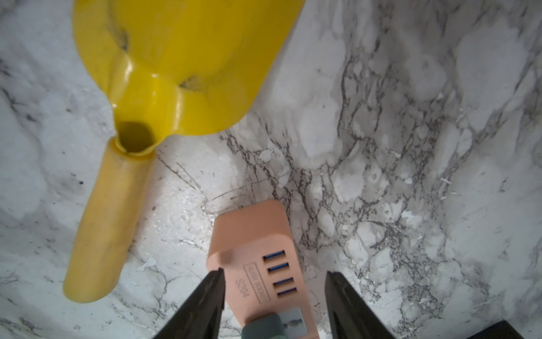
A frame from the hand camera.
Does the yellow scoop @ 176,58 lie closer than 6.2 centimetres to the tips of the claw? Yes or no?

No.

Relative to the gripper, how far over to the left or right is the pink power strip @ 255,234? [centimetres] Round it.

1 to the left

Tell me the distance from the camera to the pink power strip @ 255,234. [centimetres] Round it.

10

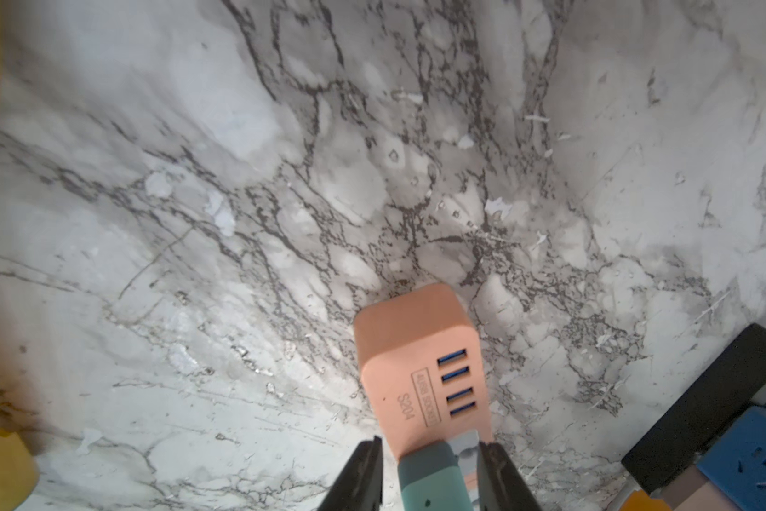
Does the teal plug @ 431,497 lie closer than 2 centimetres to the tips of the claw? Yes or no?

No.

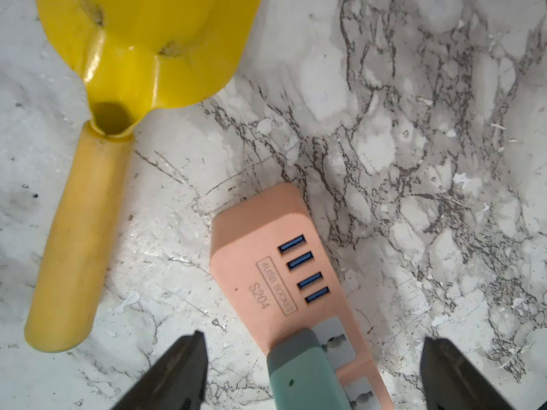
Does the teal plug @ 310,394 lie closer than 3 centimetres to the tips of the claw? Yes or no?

No.

